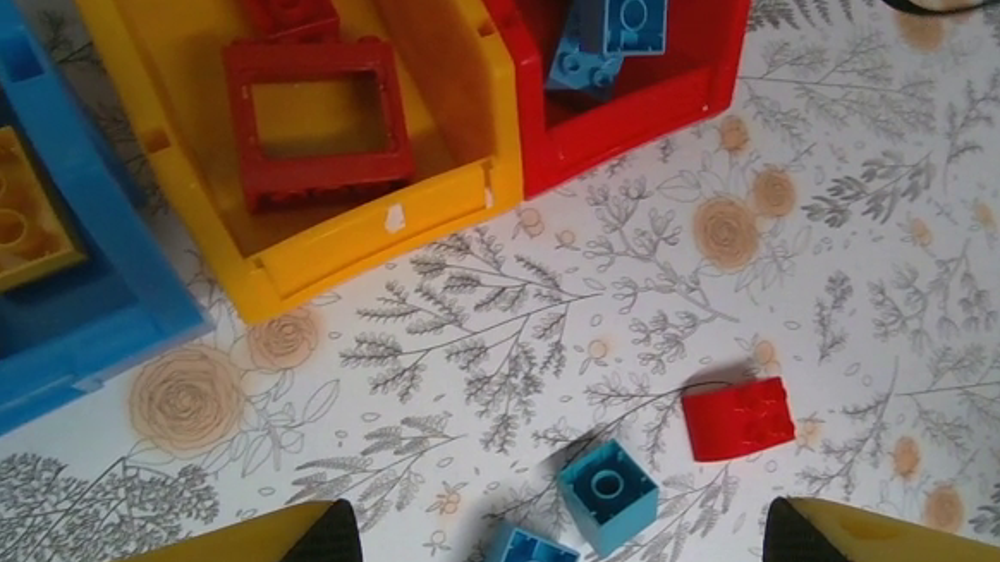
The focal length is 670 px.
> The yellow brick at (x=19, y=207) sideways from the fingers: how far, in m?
left 0.185
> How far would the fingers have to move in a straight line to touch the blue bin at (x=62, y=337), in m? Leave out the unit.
0.181
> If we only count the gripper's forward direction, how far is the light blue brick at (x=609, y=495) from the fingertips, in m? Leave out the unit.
0.146
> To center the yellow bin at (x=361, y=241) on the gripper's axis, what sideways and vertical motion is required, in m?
left 0.072 / down 0.022
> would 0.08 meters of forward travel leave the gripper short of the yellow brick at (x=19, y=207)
Yep
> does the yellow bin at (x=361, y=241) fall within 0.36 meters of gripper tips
Yep
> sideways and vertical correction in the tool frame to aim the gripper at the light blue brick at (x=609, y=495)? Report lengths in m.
right 0.023 / down 0.131
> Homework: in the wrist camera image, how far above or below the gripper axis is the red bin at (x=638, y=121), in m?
up 0.008
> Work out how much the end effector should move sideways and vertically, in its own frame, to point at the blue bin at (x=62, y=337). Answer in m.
left 0.147 / down 0.028
